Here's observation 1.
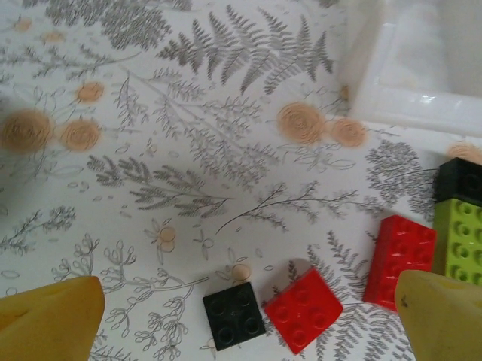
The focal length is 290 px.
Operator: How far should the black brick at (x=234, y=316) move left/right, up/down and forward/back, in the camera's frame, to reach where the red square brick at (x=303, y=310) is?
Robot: 1.7 in to the right, 0.0 in up and 0.2 in forward.
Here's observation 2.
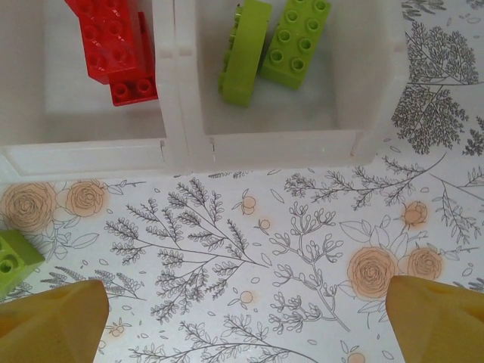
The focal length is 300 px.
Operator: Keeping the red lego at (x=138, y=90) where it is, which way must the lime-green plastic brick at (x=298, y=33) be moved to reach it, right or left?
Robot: Left.
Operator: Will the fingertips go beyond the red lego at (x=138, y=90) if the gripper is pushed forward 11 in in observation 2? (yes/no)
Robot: Yes.
